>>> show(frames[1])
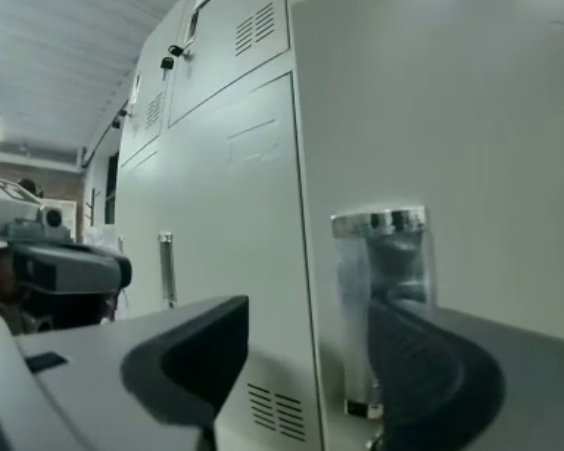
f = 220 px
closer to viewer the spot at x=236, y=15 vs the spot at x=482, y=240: The spot at x=482, y=240.
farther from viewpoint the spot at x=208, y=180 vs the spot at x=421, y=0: The spot at x=208, y=180.
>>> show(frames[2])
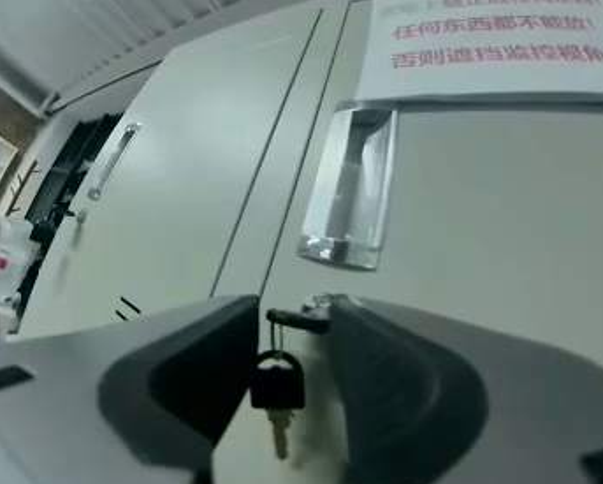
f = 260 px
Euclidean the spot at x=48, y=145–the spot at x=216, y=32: 399.9 cm.
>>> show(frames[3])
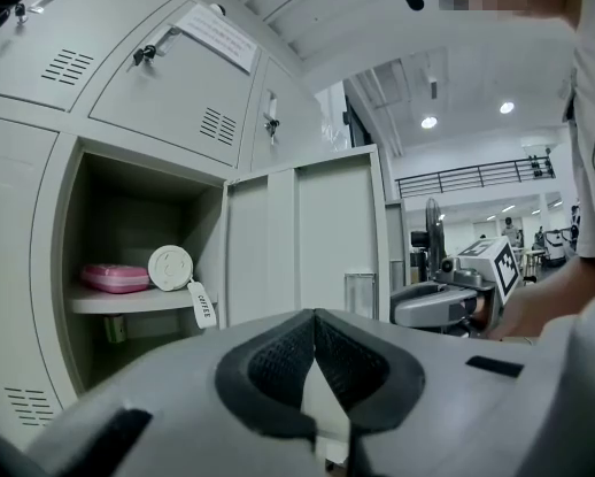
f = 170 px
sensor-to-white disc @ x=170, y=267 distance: 30.6 cm.
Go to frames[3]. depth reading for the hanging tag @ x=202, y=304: 27.1 cm.
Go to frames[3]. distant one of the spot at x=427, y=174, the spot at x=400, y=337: The spot at x=427, y=174.
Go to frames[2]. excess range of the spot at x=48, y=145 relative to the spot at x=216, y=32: 221.1 cm.
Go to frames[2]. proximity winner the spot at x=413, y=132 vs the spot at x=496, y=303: The spot at x=496, y=303.
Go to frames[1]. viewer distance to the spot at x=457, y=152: 10.7 cm.
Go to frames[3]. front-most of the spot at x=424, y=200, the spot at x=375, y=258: The spot at x=375, y=258.
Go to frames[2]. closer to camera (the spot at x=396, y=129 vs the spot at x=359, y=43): The spot at x=396, y=129.
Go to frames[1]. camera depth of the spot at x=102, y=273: 14.5 cm.
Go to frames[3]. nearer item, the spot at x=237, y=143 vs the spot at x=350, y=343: The spot at x=350, y=343.
